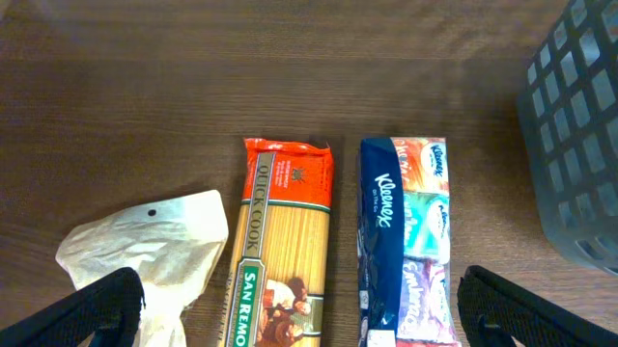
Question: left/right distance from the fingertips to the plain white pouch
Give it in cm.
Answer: 13.6 centimetres to the left

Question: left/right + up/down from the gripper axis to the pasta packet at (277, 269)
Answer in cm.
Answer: 2.6 centimetres to the left / 11.6 centimetres down

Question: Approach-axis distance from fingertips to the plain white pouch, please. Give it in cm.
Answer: about 16.3 centimetres

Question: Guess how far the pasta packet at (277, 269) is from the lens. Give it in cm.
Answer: about 26.4 centimetres

